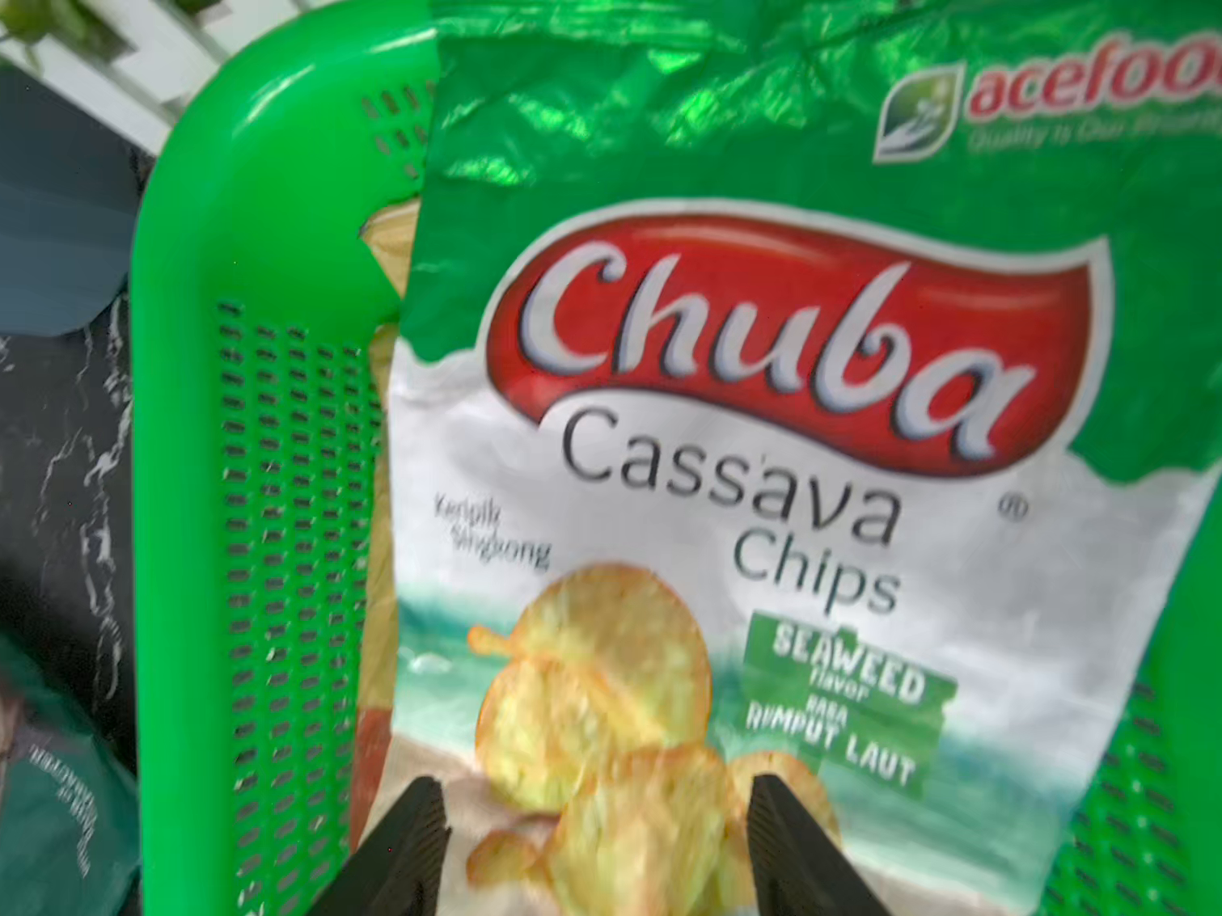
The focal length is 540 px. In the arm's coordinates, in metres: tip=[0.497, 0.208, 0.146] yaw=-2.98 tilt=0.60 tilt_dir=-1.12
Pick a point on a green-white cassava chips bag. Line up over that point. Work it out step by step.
Green-white cassava chips bag: pixel (849, 284)
Spot straight below the gripper: (630, 730)
Gap right in the picture ~ 0.051 m
Gap up in the picture ~ 0.098 m
Picture right, in the arm's axes = (cos(yaw), sin(yaw)) = (cos(-2.98), sin(-2.98)) = (-0.987, -0.161)
Picture up, in the arm's axes = (-sin(yaw), cos(yaw)) = (0.161, -0.987)
Move = gap right * picture right + gap up * picture up = 0.051 * (-0.987, -0.161) + 0.098 * (0.161, -0.987) = (-0.035, -0.105) m
New position = tip + move = (0.497, 0.208) + (-0.035, -0.105) = (0.462, 0.103) m
Length of the move = sqrt((-0.035)**2 + (-0.105)**2) = 0.111 m
Already lined up (within 0.02 m)? 0.111 >= 0.02, so no
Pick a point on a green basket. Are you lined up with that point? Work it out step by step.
Green basket: pixel (1205, 871)
Spot straight below the gripper: (630, 730)
Gap right in the picture ~ 0.117 m
Gap up in the picture ~ -0.017 m
Picture right, in the arm's axes = (cos(yaw), sin(yaw)) = (cos(-2.98), sin(-2.98)) = (-0.987, -0.161)
Picture up, in the arm's axes = (-sin(yaw), cos(yaw)) = (0.161, -0.987)
Move = gap right * picture right + gap up * picture up = 0.117 * (-0.987, -0.161) + (-0.017) * (0.161, -0.987) = (-0.118, -0.002) m
New position = tip + move = (0.497, 0.208) + (-0.118, -0.002) = (0.379, 0.206) m
Length of the move = sqrt((-0.118)**2 + (-0.002)**2) = 0.118 m
Lined up (within 0.02 m)? 0.118 >= 0.02, so no
